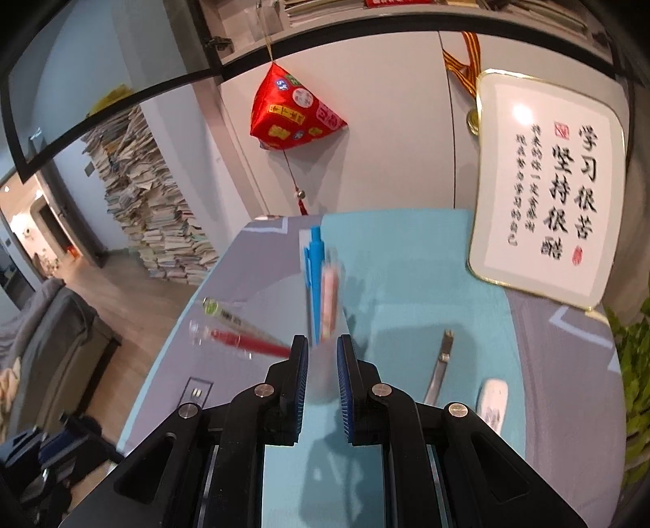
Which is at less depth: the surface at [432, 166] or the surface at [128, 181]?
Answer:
the surface at [432, 166]
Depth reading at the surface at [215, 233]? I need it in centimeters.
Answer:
77.6 centimetres
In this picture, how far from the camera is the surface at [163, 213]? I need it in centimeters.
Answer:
93.1 centimetres
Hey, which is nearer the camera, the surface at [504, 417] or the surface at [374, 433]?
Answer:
the surface at [374, 433]
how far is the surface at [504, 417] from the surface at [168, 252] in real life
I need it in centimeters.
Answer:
142.2 centimetres
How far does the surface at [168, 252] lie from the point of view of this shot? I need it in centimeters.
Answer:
114.7 centimetres
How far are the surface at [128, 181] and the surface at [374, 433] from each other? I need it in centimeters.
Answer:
133.2 centimetres
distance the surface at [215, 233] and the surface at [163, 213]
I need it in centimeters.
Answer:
41.0 centimetres
